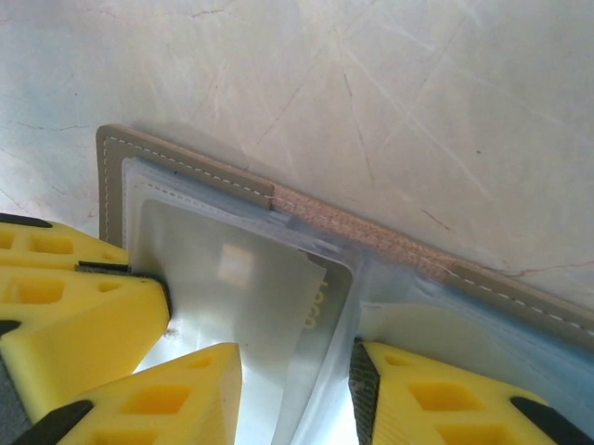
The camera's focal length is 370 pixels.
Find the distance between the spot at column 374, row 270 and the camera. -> 7.8 centimeters
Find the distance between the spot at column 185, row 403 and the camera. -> 6.2 centimeters
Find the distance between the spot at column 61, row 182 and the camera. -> 13.6 centimeters
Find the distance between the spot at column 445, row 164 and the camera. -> 7.0 centimeters
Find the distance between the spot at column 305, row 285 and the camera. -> 8.5 centimeters
